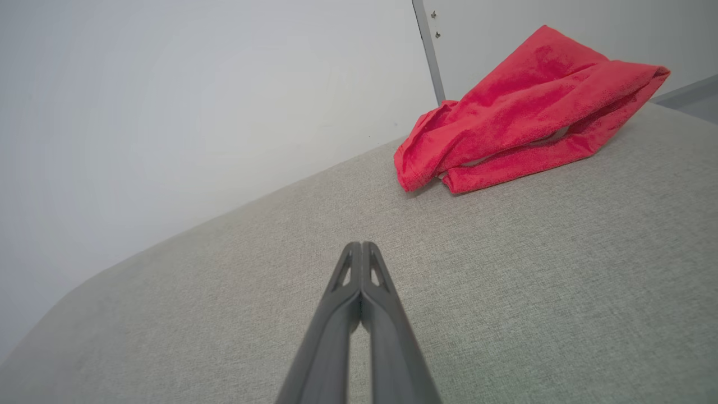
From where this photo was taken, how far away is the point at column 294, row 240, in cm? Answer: Estimated at 30.5 centimetres.
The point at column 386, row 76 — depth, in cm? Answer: It's about 57.0 centimetres away.
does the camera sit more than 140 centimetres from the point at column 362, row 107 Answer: no
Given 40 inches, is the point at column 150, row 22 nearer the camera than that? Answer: yes
